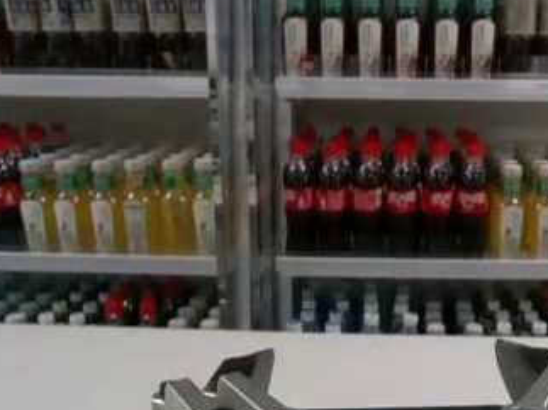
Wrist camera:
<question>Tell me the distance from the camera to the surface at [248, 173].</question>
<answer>approx. 105 centimetres</answer>
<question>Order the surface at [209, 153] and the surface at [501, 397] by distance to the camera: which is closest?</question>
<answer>the surface at [501, 397]</answer>
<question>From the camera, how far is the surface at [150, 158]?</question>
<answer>approx. 125 centimetres</answer>
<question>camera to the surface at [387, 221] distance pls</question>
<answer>approx. 112 centimetres</answer>
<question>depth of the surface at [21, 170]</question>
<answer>approx. 125 centimetres</answer>
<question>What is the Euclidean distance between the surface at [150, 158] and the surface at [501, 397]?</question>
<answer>approx. 95 centimetres</answer>
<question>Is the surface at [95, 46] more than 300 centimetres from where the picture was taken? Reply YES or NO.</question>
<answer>NO</answer>
